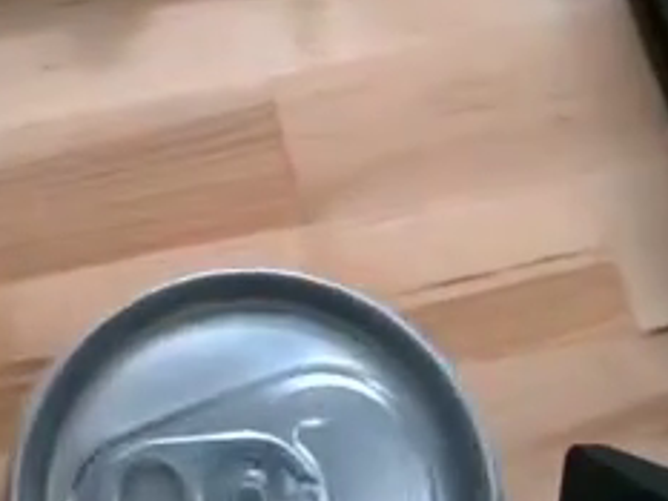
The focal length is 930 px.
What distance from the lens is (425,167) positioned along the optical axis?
252mm

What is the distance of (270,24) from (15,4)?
0.07 metres

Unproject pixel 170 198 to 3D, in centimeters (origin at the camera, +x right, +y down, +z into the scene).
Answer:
(-4.3, -1.4, 24.3)

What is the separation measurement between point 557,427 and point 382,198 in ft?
0.23

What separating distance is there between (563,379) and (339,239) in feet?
0.21

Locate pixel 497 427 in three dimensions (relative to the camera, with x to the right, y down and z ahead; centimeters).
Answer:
(3.8, 4.3, 23.0)

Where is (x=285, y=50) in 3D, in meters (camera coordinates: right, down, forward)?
(-0.014, -0.055, 0.260)

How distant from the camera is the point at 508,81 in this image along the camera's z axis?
26.2 centimetres

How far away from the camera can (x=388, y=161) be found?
0.826 ft

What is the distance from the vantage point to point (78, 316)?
0.754 feet

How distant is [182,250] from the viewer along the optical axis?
23.8 centimetres

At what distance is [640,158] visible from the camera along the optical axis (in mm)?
257

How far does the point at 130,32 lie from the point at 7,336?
0.09 metres

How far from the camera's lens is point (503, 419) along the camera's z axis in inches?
9.08

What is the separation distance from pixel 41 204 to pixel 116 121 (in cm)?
3.1

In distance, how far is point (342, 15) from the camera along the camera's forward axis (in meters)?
0.27

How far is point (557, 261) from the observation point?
0.808 ft

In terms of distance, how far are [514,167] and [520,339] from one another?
1.81 inches

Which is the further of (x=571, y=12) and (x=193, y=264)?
(x=571, y=12)

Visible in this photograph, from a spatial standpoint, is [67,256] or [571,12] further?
[571,12]
